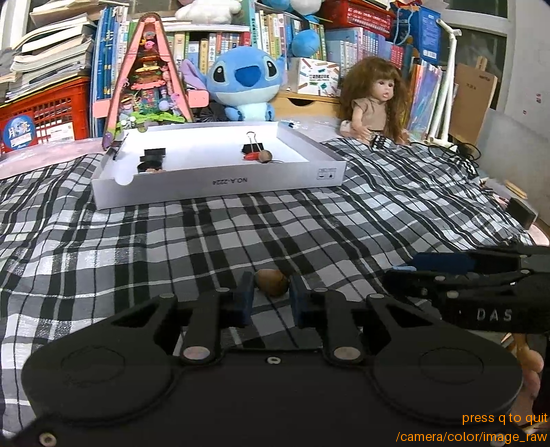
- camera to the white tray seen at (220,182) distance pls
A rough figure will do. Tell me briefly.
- Depth: 264 millimetres.
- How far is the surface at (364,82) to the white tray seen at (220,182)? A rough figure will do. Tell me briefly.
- 472 millimetres or so.
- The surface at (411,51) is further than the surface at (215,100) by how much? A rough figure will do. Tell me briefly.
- 158 millimetres behind.
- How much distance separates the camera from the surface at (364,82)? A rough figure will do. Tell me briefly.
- It's about 524 millimetres away.
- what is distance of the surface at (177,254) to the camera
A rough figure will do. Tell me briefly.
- About 192 millimetres from the camera.
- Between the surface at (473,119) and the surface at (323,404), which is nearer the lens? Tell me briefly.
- It's the surface at (323,404).
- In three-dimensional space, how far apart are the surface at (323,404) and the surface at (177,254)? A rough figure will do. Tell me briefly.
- They're about 173 millimetres apart.
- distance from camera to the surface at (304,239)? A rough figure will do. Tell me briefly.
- Around 225 millimetres.
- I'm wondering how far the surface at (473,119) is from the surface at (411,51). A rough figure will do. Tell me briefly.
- My estimate is 303 millimetres.
